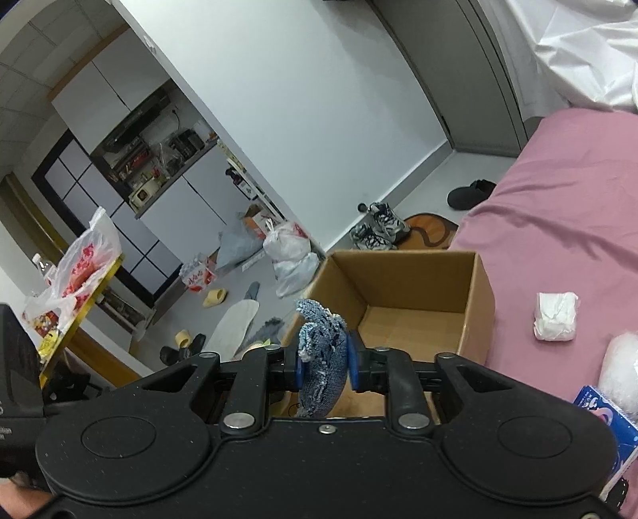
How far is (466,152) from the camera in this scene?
4.342 ft

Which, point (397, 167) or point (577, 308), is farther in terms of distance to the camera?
point (397, 167)

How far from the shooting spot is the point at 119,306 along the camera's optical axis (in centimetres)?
227.2

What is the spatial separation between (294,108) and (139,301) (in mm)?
2377

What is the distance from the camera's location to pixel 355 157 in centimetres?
121.5

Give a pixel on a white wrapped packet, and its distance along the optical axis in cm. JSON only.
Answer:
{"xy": [556, 317], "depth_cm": 18.6}

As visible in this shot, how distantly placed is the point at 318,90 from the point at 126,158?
1951 millimetres

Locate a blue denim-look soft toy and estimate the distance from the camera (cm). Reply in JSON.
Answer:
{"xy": [323, 351], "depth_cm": 11.9}

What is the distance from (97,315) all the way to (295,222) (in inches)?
81.28

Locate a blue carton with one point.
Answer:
(606, 415)

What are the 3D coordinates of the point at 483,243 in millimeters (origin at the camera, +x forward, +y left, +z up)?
(314, -183, 23)

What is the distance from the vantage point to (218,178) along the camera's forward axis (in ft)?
6.761

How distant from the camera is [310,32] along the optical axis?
3.100 ft

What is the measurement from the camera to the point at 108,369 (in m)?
0.591

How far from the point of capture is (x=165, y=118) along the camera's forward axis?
210.3 cm

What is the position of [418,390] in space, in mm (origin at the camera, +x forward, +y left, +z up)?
(70, -24, -33)

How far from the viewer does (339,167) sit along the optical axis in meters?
1.200

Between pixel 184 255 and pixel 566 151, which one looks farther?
pixel 184 255

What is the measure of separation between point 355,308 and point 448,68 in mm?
1225

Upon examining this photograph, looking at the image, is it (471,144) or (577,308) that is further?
(471,144)
